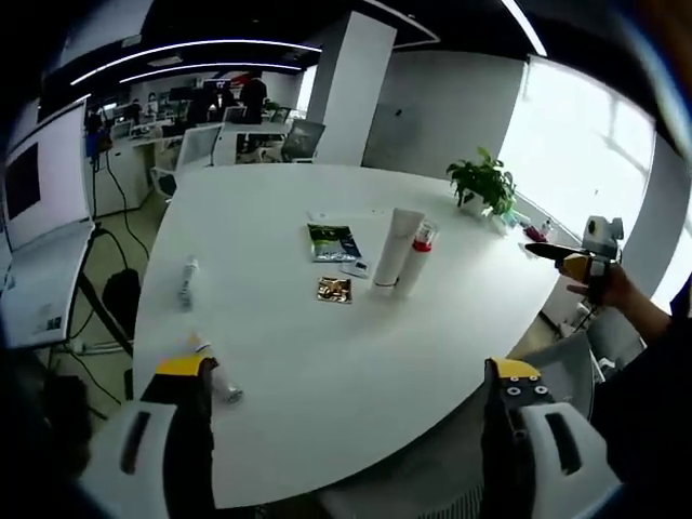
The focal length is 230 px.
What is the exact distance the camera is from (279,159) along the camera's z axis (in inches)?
83.67

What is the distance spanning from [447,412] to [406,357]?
0.396 feet

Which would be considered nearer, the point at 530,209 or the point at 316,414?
the point at 316,414

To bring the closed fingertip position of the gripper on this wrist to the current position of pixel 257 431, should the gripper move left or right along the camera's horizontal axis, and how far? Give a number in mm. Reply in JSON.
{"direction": "left", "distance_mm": 113}

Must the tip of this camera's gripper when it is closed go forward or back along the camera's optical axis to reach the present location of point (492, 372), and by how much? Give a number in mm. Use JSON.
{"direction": "back", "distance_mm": 42}

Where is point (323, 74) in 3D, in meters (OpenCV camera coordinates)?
(-0.351, -2.456, 2.270)

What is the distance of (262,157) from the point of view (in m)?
2.04

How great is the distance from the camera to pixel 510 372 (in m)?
0.07

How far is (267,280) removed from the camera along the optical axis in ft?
1.38

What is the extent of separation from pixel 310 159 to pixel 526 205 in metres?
2.26

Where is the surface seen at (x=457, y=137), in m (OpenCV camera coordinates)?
(1.357, -1.534, 2.351)

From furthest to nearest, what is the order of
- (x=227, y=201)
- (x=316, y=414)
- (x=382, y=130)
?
(x=382, y=130), (x=227, y=201), (x=316, y=414)

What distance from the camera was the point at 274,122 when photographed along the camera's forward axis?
3001 millimetres

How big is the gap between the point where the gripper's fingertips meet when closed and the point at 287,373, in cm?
21.5

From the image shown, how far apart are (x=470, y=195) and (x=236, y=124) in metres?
2.82

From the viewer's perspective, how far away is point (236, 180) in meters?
0.78

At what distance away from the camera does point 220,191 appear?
67.8cm

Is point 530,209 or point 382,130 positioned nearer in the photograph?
point 530,209

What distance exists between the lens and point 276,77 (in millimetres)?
4001

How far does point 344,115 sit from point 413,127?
1.06 m

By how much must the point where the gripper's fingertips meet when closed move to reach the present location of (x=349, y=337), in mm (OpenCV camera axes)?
(2, 78, 235)

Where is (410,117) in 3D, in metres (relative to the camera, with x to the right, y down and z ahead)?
(0.899, -2.128, 2.856)

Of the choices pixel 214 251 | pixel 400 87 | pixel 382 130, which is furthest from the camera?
pixel 382 130

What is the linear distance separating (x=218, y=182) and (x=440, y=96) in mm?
3046

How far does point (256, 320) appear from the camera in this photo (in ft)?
1.13

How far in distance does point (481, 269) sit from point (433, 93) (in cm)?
305.6

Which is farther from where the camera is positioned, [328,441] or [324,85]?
[324,85]
